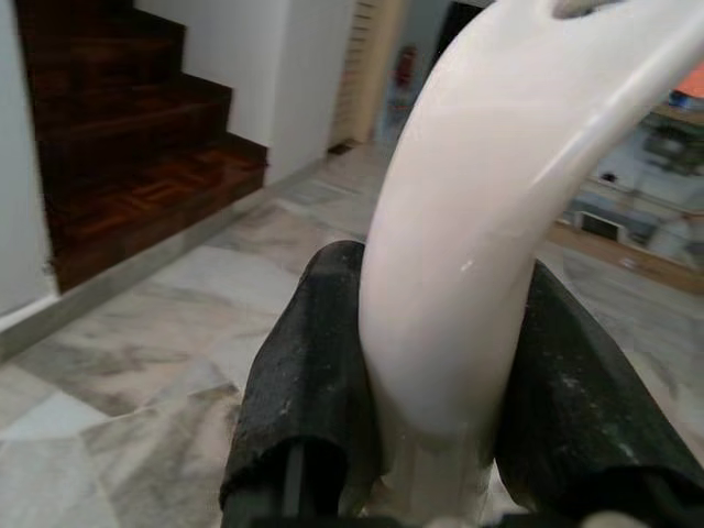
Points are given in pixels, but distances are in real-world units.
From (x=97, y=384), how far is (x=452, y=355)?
1.041 m

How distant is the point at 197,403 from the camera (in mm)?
931

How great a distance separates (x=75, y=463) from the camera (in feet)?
2.596

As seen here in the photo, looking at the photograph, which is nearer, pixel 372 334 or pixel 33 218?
pixel 372 334

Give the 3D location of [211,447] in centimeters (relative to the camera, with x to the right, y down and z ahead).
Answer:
(-27.1, 36.8, 86.4)

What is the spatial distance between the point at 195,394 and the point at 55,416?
25.1 centimetres

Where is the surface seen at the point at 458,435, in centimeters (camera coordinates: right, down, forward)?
(1.5, 2.4, 6.1)

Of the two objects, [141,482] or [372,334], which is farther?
[141,482]

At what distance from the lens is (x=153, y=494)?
781 millimetres

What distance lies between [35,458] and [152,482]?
206mm

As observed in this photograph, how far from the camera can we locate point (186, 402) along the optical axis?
0.928m

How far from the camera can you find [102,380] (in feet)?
3.027

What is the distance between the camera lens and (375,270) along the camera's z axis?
2.31 inches

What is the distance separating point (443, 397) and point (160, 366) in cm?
104.8

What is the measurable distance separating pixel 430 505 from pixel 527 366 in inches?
1.14

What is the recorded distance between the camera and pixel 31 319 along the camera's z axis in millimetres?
918

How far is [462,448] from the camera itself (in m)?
0.062

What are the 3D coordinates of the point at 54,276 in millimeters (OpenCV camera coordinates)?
(-627, 39, 939)

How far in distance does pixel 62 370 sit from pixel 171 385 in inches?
8.62

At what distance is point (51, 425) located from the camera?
2.721ft
